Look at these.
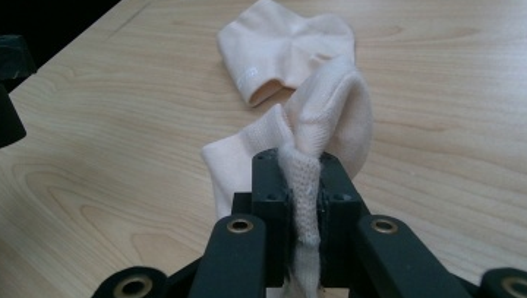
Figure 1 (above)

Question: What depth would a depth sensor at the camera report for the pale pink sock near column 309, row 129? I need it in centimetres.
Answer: 9.7 cm.

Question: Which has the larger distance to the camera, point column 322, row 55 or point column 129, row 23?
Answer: Point column 129, row 23.

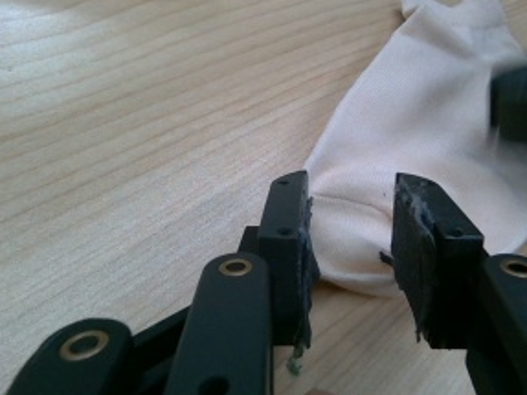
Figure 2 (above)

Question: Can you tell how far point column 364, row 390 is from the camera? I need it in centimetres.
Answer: 9.4 cm.

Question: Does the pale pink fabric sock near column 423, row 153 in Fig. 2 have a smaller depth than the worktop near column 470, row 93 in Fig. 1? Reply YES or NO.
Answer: YES.

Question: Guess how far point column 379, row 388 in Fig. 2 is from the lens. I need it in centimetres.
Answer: 9.5 cm.

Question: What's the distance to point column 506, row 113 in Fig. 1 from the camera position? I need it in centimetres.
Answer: 17.2 cm.

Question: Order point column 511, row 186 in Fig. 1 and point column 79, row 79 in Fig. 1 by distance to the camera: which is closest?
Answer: Point column 511, row 186 in Fig. 1.

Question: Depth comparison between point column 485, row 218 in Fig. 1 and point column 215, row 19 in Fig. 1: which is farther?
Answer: Point column 215, row 19 in Fig. 1.

